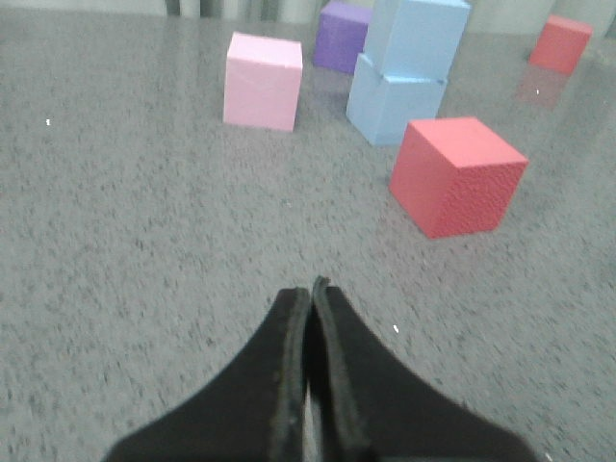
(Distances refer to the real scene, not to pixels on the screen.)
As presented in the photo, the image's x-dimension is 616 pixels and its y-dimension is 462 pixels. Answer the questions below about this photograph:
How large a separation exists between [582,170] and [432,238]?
220mm

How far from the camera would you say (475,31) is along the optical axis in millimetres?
854

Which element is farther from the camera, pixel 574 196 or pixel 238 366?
pixel 574 196

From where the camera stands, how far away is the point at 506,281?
307 millimetres

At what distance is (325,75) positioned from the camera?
54.3 cm

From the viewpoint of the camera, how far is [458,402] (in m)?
0.231

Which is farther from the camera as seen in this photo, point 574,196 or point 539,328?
point 574,196

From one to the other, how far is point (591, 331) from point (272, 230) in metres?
0.203

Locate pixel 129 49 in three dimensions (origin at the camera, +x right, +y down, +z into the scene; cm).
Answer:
(-19.5, -17.4, 51.7)

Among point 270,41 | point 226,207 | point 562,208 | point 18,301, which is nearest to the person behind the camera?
point 18,301

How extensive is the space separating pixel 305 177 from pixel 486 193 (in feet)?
0.435

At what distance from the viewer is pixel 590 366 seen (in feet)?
0.858

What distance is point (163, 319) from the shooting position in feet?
0.804

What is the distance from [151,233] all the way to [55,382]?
0.105 meters

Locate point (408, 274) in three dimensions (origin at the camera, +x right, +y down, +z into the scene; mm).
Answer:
(63, 41, 298)

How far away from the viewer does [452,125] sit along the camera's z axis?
34.1 centimetres

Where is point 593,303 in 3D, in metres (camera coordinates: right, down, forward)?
(0.181, 0.060, 0.303)

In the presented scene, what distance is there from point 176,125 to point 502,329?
0.294m

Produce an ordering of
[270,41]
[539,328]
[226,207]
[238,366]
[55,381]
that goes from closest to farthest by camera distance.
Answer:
[238,366] → [55,381] → [539,328] → [226,207] → [270,41]

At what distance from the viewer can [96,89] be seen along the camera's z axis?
1.416 ft

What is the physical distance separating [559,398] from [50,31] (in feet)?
1.891

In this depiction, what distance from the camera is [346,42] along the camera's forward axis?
53.7 cm

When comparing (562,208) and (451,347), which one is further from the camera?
(562,208)
